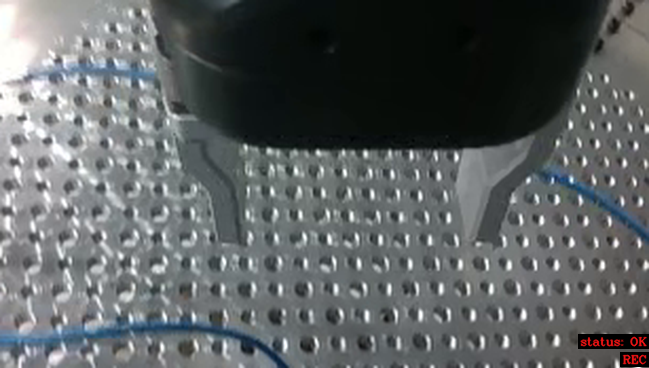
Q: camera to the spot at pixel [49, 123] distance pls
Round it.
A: 34 centimetres from the camera.
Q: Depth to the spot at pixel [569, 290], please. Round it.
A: It's about 35 centimetres away.
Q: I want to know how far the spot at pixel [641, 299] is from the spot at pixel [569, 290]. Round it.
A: Roughly 4 centimetres.
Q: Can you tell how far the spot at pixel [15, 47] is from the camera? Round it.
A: That's 36 centimetres.
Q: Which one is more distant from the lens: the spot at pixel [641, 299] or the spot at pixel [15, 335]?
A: The spot at pixel [641, 299].
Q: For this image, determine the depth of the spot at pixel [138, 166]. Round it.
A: That's 34 centimetres.
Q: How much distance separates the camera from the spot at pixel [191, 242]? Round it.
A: I'd say 32 centimetres.
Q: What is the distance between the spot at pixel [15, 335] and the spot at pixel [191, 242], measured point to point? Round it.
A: Roughly 9 centimetres in a straight line.
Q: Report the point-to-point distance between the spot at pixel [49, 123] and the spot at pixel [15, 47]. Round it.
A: Roughly 6 centimetres.
